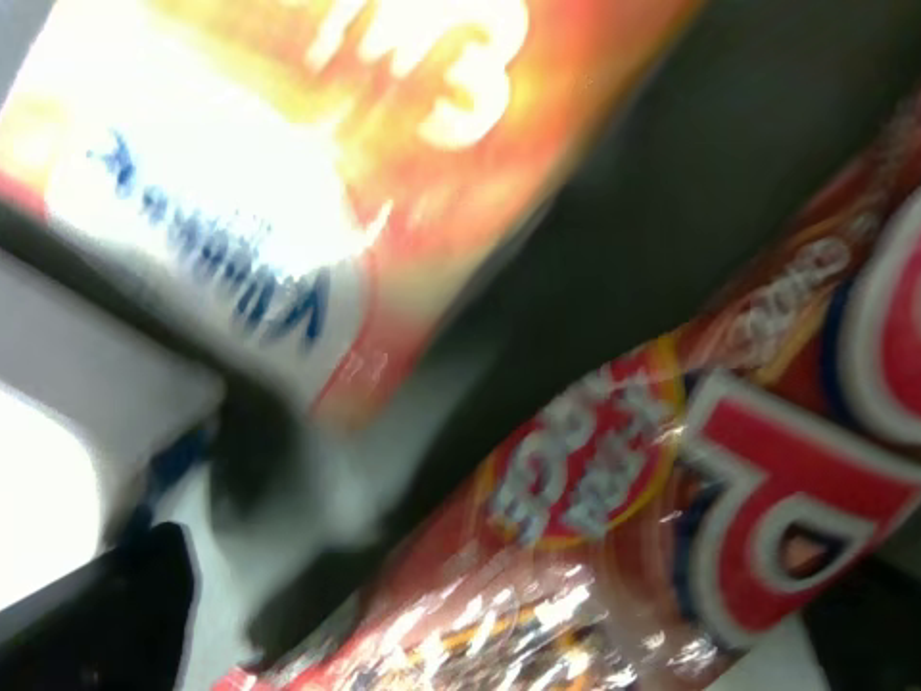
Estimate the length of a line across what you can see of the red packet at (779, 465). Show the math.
Physical size ≈ 3.5 cm
Endpoints: (665, 336), (861, 557)
Apparent size = √((861 − 665)² + (557 − 336)²) = 295 px
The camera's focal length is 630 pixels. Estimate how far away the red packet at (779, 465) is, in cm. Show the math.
Depth = focal length × physical size ÷ apparent size = 630 × 3.5 ÷ 295 = 7.5 cm
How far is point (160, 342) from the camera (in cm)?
9.3
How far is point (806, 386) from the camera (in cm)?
6.9
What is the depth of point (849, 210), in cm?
7.0
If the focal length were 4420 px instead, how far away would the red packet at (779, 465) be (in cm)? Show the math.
Depth = focal length × physical size ÷ apparent size = 4420 × 3.5 ÷ 295 = 52.4 cm
